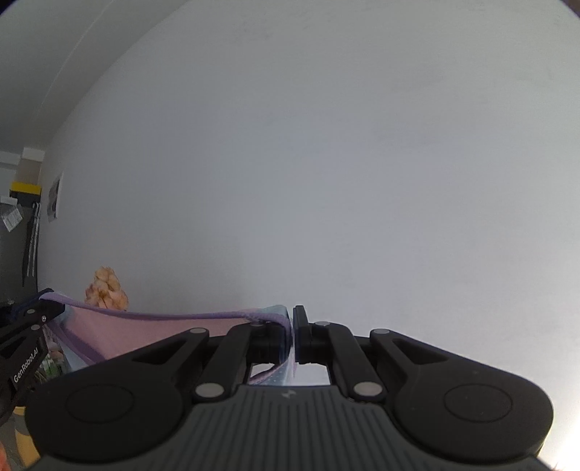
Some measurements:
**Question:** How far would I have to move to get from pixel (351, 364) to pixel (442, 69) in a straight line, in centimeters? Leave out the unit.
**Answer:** 53.7

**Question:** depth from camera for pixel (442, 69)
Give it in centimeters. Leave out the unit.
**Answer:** 36.4

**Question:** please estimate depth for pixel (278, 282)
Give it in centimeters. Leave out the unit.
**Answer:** 51.8

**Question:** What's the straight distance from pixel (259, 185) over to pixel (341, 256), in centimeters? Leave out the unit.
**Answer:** 22.4

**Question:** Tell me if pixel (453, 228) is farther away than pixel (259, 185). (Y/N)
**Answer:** N

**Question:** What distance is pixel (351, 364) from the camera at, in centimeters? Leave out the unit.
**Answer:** 6.8

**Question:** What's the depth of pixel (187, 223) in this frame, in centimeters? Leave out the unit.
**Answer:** 64.2

